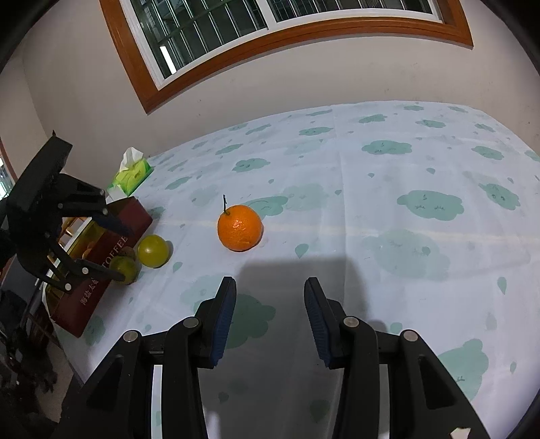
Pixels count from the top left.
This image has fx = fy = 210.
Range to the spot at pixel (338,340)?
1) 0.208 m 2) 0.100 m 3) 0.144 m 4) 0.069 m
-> 4
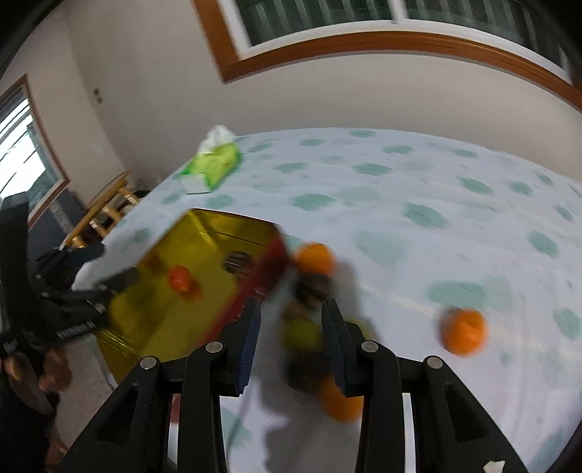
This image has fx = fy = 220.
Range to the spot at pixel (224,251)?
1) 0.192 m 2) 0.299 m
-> 2
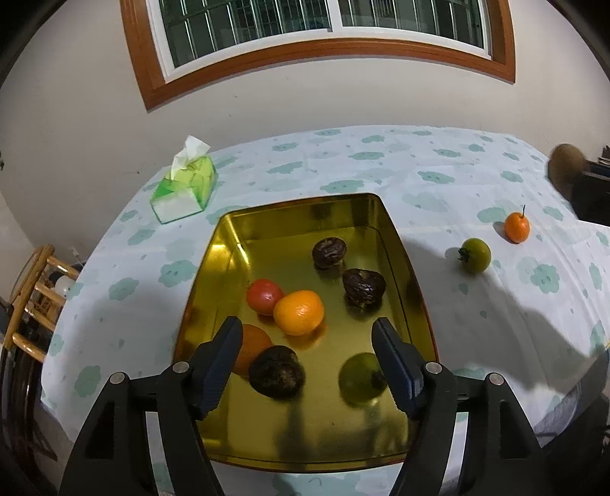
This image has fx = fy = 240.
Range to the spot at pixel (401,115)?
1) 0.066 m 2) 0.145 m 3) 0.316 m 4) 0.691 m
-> 4
